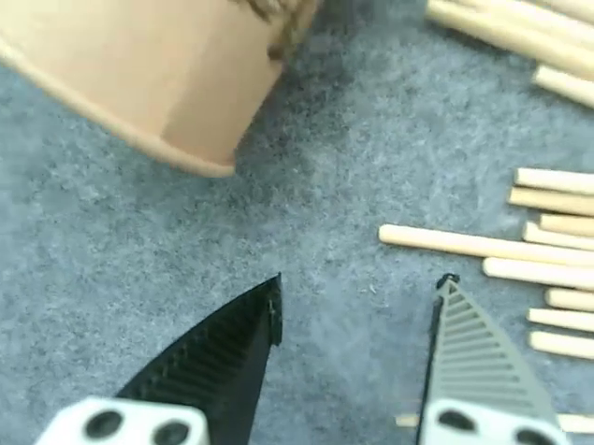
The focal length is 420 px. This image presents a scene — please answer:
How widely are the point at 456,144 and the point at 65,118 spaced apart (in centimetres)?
12.5

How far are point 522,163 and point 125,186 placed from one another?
125 mm

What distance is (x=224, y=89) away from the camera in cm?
8.1

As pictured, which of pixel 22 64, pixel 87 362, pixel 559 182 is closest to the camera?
pixel 22 64

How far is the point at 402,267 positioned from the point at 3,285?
15.4 centimetres

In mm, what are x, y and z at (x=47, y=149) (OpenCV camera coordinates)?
(-86, -25, 145)

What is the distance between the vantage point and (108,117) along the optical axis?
2.83 inches

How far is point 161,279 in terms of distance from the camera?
0.505 ft

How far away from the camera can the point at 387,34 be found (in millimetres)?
116

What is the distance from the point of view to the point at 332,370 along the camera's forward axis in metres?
0.153

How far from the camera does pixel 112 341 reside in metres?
0.166

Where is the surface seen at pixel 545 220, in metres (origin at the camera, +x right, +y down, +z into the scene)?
(0.070, -0.001, 0.120)

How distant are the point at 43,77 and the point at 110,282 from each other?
4.14 inches

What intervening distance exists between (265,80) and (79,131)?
0.084 metres

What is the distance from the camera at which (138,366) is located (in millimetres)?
168

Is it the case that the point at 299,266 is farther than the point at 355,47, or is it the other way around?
the point at 299,266

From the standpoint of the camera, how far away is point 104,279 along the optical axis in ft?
0.518

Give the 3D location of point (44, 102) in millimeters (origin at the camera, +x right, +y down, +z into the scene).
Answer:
(-83, -40, 140)

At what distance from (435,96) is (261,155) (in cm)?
5.4

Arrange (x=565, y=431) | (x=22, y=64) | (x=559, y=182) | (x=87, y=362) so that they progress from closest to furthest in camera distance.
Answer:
(x=22, y=64) < (x=559, y=182) < (x=565, y=431) < (x=87, y=362)

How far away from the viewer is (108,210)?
0.149 m

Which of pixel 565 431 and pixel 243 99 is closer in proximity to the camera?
pixel 243 99

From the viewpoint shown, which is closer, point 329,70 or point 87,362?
point 329,70
